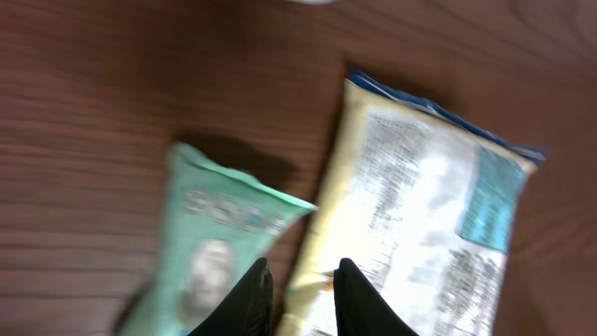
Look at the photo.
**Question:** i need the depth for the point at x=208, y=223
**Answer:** 0.17 meters

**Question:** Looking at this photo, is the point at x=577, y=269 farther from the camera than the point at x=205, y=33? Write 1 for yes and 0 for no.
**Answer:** 1

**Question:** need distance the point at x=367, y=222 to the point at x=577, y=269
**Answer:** 0.35 meters

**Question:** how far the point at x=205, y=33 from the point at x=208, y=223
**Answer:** 0.11 meters

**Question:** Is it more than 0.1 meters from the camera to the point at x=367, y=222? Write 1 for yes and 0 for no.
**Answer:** 1

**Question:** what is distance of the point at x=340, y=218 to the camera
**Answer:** 0.18 meters

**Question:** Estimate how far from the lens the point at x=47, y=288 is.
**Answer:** 0.15 meters

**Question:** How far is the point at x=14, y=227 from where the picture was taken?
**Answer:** 0.15 meters

